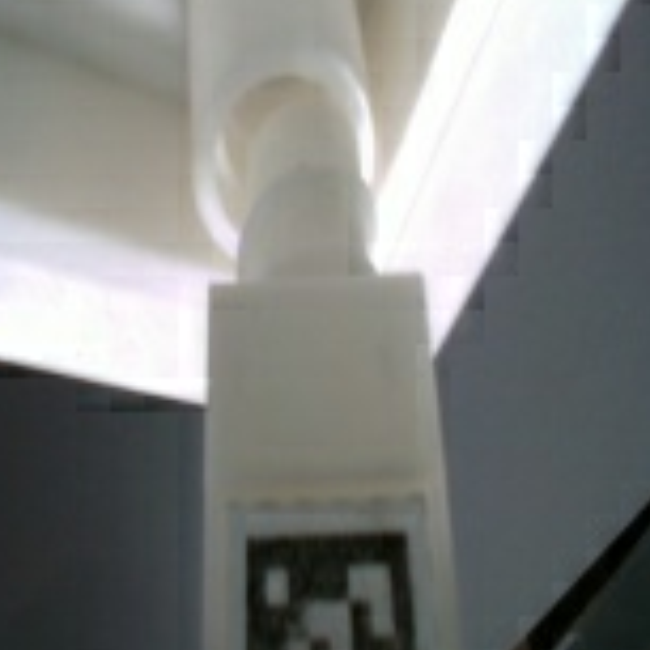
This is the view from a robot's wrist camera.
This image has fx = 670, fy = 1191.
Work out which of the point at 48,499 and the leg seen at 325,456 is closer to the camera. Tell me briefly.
The leg seen at 325,456, it seems.
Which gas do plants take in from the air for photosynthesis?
Carbon dioxide
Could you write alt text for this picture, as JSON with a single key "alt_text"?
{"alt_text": "Blurry close-up of a pale part with a square patterned marker, its rounded end meeting an opening in another pale piece."}
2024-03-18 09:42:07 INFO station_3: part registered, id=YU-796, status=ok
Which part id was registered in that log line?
YU-796
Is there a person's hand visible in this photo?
No, there is no hand in view.
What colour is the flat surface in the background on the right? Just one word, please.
Grey
